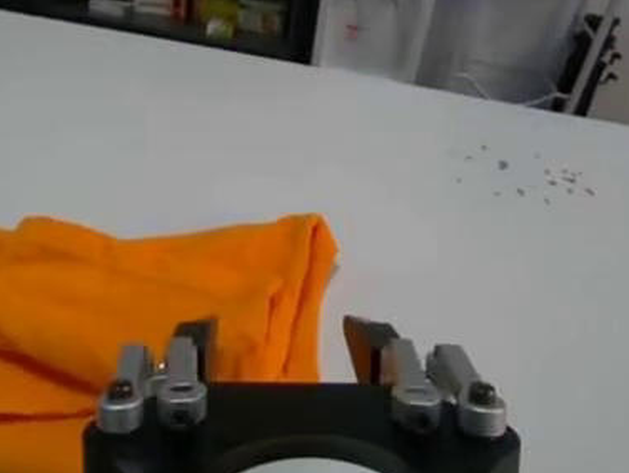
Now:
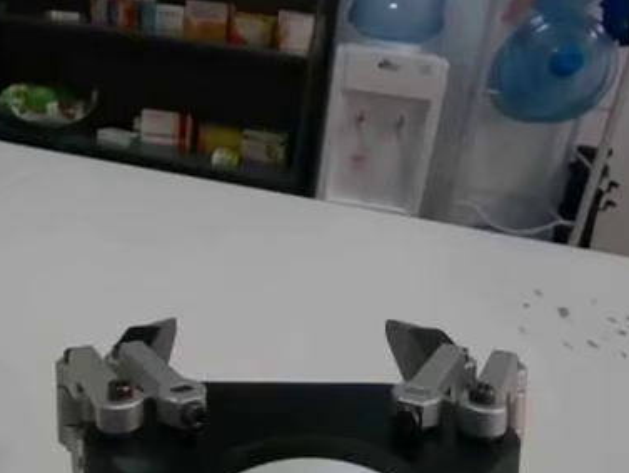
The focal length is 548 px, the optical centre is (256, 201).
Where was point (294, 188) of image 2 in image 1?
[289, 56]
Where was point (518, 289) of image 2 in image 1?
[465, 144]
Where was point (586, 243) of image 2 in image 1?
[583, 114]
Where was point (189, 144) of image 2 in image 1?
[183, 14]
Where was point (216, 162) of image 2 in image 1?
[210, 32]
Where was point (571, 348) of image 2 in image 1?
[499, 193]
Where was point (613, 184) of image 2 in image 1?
[616, 56]
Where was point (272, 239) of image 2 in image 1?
[238, 98]
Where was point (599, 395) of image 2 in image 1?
[512, 230]
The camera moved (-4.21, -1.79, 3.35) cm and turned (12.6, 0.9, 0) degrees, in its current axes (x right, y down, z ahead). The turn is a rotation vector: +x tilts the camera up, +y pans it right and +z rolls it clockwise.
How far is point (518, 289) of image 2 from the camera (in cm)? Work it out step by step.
In image 1: (465, 144)
Lens distortion: small
With the camera's turn undone = (465, 144) rotated by (-12.6, -0.9, 0) degrees = (455, 265)
Disparity in x = 455 - 518 = -63 px
Pixels from centre = 455 - 256 = 199 px
Depth = (focal length * move right - pixels from centre * move ahead) / disparity = (548 * (-4.21) - 199 * 3.35) / (-63) = (-2307.08 - 666.65) / (-63) = -2973.73 / (-63) = 47.2 cm
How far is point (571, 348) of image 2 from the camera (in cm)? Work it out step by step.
In image 1: (499, 193)
Lens distortion: small
With the camera's turn undone = (499, 193) rotated by (-12.6, -0.9, 0) degrees = (494, 315)
Disparity in x = 494 - 571 = -77 px
Pixels from centre = 494 - 256 = 238 px
Depth = (focal length * move right - pixels from centre * move ahead) / disparity = (548 * (-4.21) - 238 * 3.35) / (-77) = (-2307.08 - 797.3) / (-77) = -3104.38 / (-77) = 40.3 cm
